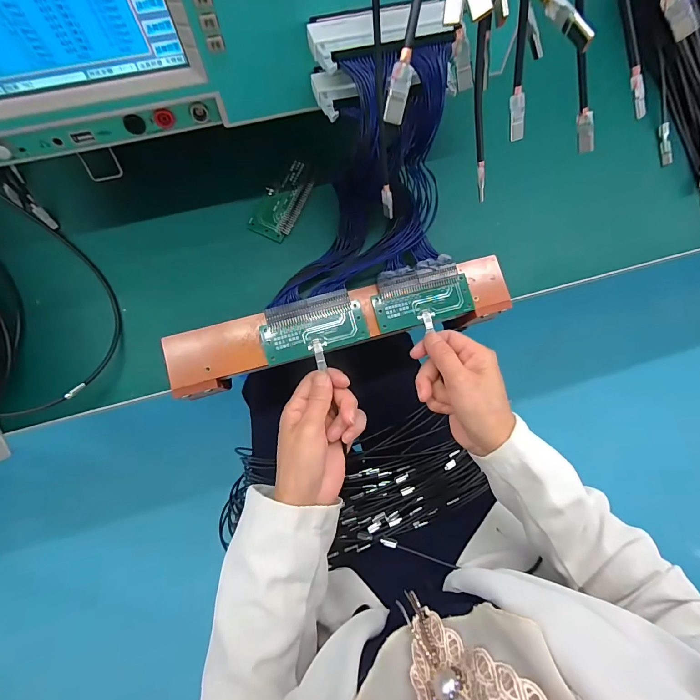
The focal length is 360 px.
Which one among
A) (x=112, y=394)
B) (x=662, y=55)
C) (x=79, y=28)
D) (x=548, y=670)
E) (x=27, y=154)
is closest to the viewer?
(x=548, y=670)

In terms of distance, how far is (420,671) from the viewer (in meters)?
0.207

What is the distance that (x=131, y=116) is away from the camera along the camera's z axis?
0.258m

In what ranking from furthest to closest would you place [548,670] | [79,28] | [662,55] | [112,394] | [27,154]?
1. [662,55]
2. [112,394]
3. [27,154]
4. [79,28]
5. [548,670]

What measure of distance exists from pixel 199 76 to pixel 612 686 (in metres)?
0.418

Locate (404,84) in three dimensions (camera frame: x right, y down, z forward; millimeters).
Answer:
(23, -109, 147)

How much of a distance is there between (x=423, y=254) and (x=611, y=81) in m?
0.323

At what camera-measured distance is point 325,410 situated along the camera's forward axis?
316 millimetres

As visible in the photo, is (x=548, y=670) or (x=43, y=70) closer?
(x=548, y=670)

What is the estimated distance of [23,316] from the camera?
33.2 cm

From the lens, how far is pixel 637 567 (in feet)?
0.982

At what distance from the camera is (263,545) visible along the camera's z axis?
0.292m

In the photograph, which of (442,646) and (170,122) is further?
(170,122)

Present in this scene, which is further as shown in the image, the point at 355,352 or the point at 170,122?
the point at 355,352

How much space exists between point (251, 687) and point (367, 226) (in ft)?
1.323

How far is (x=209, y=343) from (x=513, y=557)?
38.5 cm

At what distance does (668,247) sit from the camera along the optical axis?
0.438 meters

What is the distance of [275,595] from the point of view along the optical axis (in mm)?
289

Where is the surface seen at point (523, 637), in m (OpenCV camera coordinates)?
(0.095, 0.158, 0.196)

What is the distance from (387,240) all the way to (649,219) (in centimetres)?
35.1

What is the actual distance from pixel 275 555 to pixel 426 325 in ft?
0.795

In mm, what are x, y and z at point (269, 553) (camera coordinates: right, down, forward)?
(-66, 166, 290)

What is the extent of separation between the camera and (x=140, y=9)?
0.688 ft
